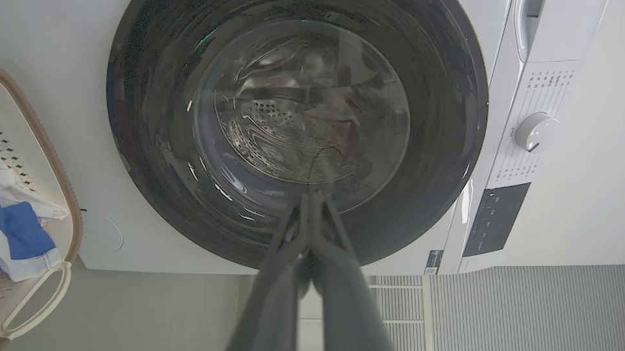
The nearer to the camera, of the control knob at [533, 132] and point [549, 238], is the control knob at [533, 132].
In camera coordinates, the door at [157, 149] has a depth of 447 mm.
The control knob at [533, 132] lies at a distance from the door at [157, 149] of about 529 mm.
